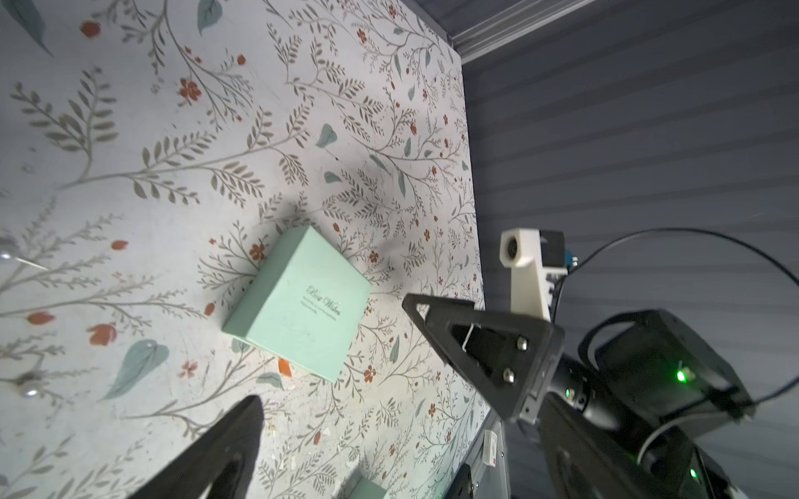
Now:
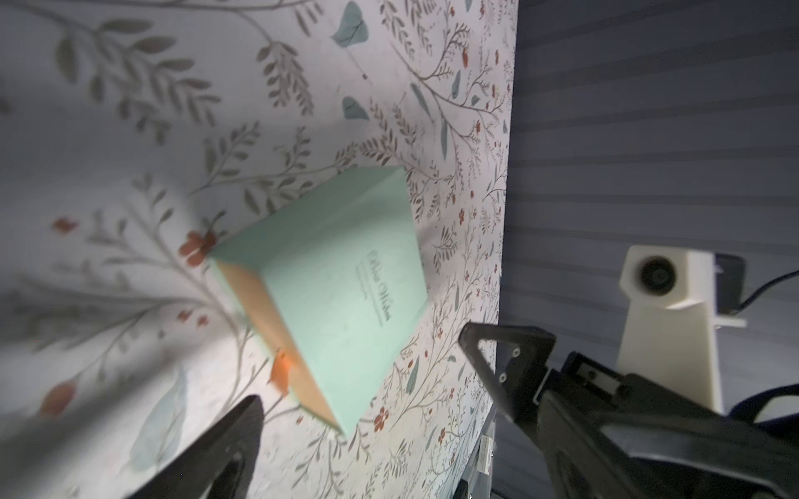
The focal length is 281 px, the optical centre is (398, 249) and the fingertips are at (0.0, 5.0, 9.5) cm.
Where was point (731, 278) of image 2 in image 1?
[555, 244]
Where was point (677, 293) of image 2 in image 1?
[518, 255]
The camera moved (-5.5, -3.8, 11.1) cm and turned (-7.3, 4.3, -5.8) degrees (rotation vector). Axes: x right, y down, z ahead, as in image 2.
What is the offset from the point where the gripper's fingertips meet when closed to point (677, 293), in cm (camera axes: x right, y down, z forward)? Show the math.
In image 1: (518, 255)
Lens distortion: small
Corrected for the turn = (518, 255) rotated by (7.3, -4.3, 5.8) degrees = (495, 230)
Parallax in x = 495 − 677 = -182 px
Pixels from centre = 495 − 398 = 97 px
Depth = (focal length × move right − pixels from centre × move ahead) / parallax = (281 × (-5.5) − 97 × 11.1) / (-182) = (-1545.5 − 1076.7) / (-182) = -2622.2 / (-182) = 14.4 cm
Right of the camera ≈ 14.3 cm
Down from the camera ≈ 2.1 cm
Offset = (right, down, depth) − fingertips = (14.3, 2.1, 14.4) − (0.0, 5.0, 9.5) = (14.3, -2.9, 4.9) cm
Would the fingertips close on that exact spot? no
